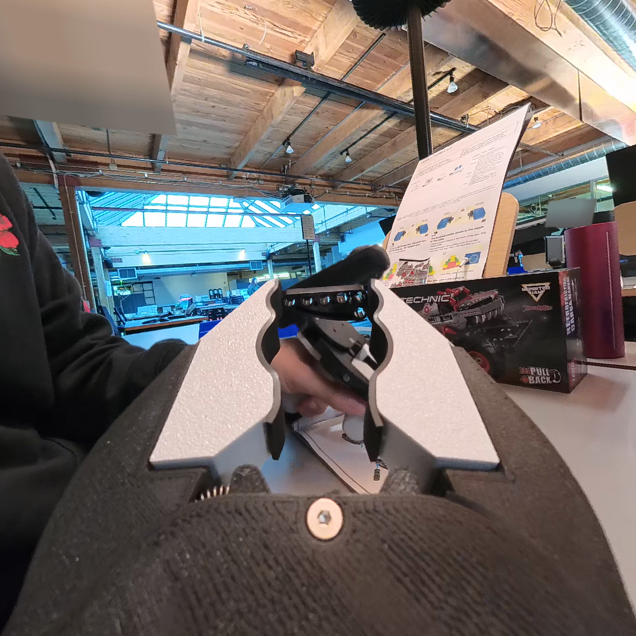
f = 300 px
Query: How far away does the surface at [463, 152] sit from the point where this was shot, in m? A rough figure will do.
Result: 0.68 m
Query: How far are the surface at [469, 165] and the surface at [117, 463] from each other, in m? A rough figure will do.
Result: 0.78 m
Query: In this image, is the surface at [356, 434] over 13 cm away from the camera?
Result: yes
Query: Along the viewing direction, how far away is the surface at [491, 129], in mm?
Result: 643 mm
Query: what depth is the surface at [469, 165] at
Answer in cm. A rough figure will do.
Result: 64 cm
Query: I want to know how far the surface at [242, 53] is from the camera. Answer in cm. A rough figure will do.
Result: 256 cm
